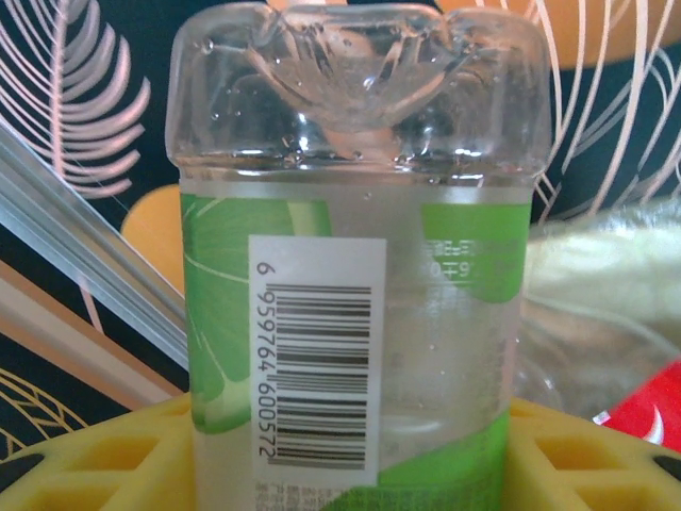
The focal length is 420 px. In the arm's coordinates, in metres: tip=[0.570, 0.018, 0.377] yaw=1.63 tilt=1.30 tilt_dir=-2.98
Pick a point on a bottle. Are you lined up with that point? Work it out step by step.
Bottle: at (358, 149)
Going straight down, the gripper lands at: (344, 411)
Offset right in the image: about 0.022 m
Offset up in the image: about 0.008 m
Image right, in the arm's axes = (cos(yaw), sin(yaw)) = (cos(1.63), sin(1.63)) = (-0.059, 0.998)
Image up, in the arm's axes = (-sin(yaw), cos(yaw)) = (-0.998, -0.059)
Move = offset right * image right + offset up * image up = 0.022 * (-0.059, 0.998) + 0.008 * (-0.998, -0.059) = (-0.009, 0.021) m
New position = tip + move = (0.570, 0.018) + (-0.009, 0.021) = (0.561, 0.039) m
Length of the move = sqrt((-0.009)^2 + 0.021^2) = 0.023 m
Lined up (within 0.02 m)? 0.023 >= 0.02, so no
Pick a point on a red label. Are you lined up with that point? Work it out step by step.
Red label: at (649, 415)
Going straight down, the gripper lands at: (344, 411)
Offset right in the image: about 0.069 m
Offset up in the image: about 0.007 m
Image right, in the arm's axes = (cos(yaw), sin(yaw)) = (cos(1.63), sin(1.63)) = (-0.059, 0.998)
Image up, in the arm's axes = (-sin(yaw), cos(yaw)) = (-0.998, -0.059)
Move = offset right * image right + offset up * image up = 0.069 * (-0.059, 0.998) + 0.007 * (-0.998, -0.059) = (-0.011, 0.068) m
New position = tip + move = (0.570, 0.018) + (-0.011, 0.068) = (0.559, 0.086) m
Length of the move = sqrt((-0.011)^2 + 0.068^2) = 0.069 m
Lined up (within 0.02 m)? 0.069 >= 0.02, so no
